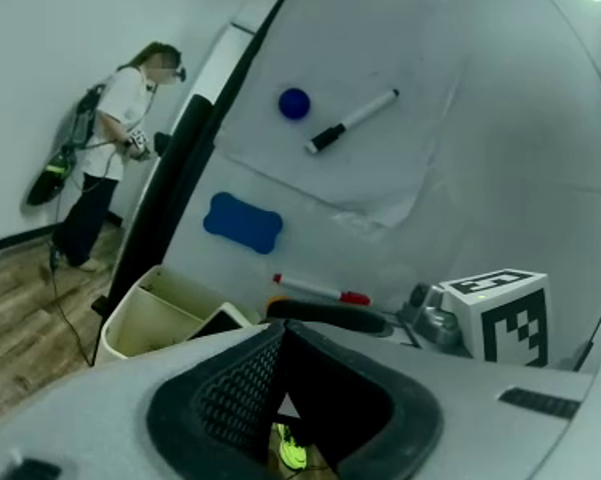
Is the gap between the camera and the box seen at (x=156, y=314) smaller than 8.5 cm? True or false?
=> false
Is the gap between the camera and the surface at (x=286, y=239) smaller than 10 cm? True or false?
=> false
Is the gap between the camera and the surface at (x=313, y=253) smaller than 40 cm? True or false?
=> true
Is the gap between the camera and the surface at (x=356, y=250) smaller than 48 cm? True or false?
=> true
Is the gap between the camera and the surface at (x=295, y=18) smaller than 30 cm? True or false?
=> true
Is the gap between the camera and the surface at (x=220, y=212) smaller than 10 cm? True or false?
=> false
